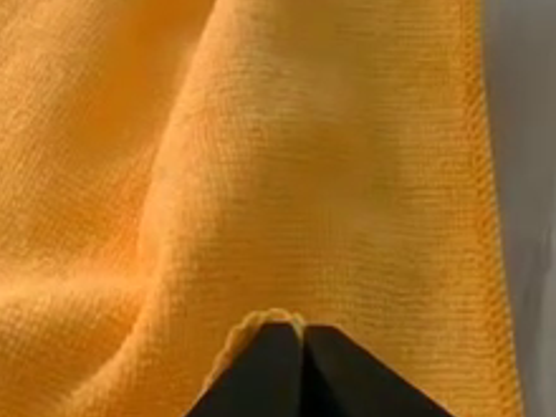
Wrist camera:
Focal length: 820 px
Q1. closer one? the point at 307,266 / the point at 107,6
(a) the point at 107,6
(b) the point at 307,266
A1. b

Q2. Depth check: is the point at 266,357 in front of the point at 233,274 from the camera's point of view?
(a) No
(b) Yes
A2. b

Q3. Kindly provide the distance between the point at 435,89 and the point at 107,6.
(a) 4 centimeters
(b) 9 centimeters
A3. b

Q4. How far is it from the point at 203,1 over to the point at 307,266?
(a) 9 centimeters
(b) 4 centimeters
A4. a

Q5. Estimate depth: the point at 203,1.
(a) 49 centimeters
(b) 22 centimeters
A5. b

Q6. Estimate how far from the lens the point at 435,89 is.
(a) 20 centimeters
(b) 29 centimeters
(c) 43 centimeters
A6. a

